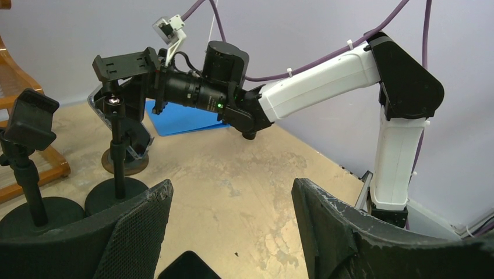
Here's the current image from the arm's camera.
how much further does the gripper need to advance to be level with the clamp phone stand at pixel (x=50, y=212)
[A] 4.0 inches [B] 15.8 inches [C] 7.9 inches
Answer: A
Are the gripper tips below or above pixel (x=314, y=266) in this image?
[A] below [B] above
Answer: B
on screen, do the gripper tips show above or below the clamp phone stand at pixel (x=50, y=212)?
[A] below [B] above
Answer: B
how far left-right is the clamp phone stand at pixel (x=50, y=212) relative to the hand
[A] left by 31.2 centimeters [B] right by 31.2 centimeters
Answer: A
